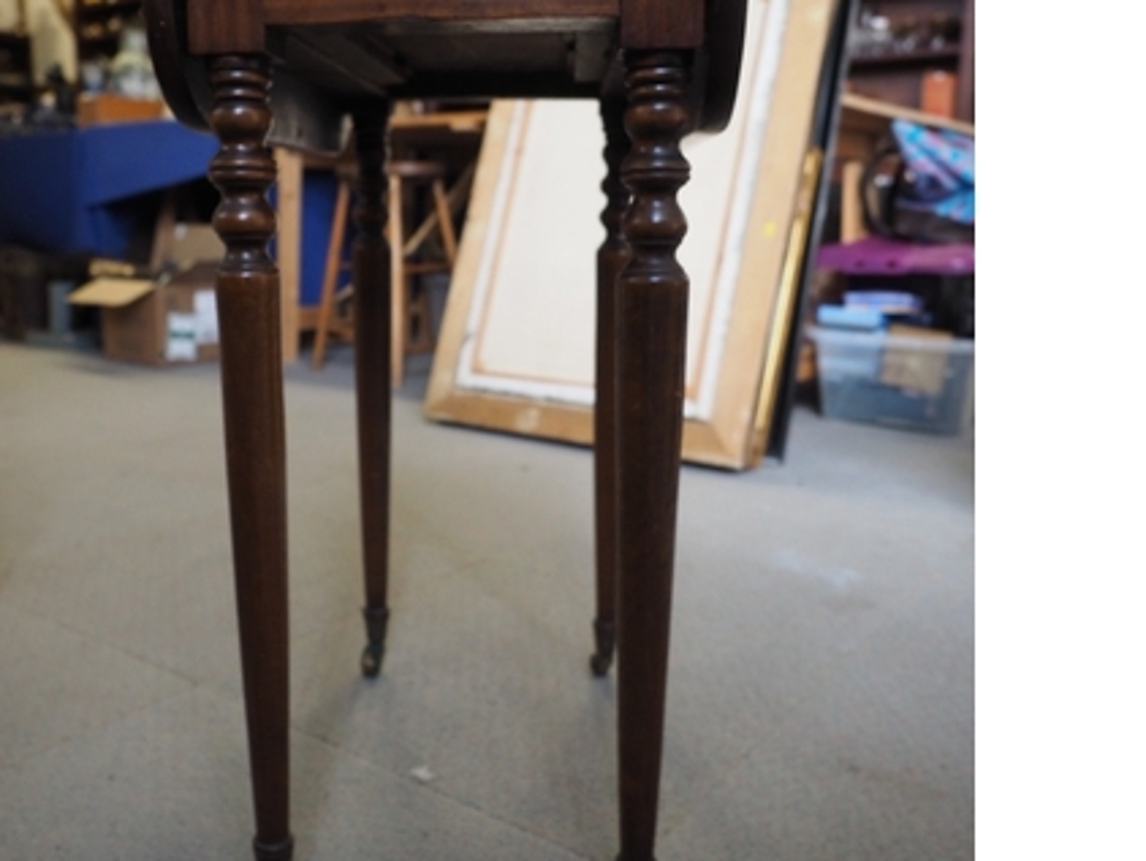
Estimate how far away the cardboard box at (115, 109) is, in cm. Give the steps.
Edge pixels: (76, 110), (165, 104)
Actual size ≈ 37.8 cm
Size in pixels = √((165 - 76)² + (110 - 104)²) = 89 px
Focal length ≈ 990 px
Depth = focal length · actual size / size in pixels = 990 · 37.8 / 89 = 420.5 cm
